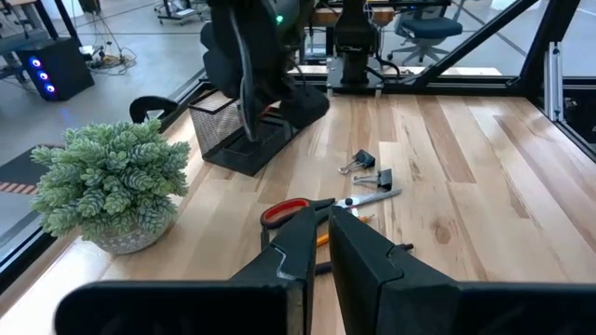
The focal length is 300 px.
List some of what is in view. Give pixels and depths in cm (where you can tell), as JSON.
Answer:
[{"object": "black mesh organizer", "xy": [240, 140]}, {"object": "pot", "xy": [111, 186], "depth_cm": 29.2}]

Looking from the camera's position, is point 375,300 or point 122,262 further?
point 122,262

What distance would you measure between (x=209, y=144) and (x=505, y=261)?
0.428 m

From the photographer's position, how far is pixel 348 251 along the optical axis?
7.8 centimetres

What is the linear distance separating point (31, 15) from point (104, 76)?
2.658 ft

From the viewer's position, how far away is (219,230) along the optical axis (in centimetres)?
37.3

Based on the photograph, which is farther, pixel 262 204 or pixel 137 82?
pixel 137 82

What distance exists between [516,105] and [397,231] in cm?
45.2

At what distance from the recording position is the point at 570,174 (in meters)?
0.431

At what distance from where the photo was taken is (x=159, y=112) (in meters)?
0.612

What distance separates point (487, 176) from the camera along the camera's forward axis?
43.5 cm

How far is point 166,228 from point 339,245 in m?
0.316

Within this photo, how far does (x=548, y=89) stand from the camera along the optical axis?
0.576m

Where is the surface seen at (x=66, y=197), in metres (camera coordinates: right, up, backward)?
(-0.221, -0.026, -0.283)

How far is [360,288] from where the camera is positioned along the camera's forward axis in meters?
0.069

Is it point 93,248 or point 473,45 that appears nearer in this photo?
point 93,248

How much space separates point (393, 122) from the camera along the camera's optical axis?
0.571m

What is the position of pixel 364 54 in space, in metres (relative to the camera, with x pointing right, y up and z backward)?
(0.137, 0.247, -0.641)
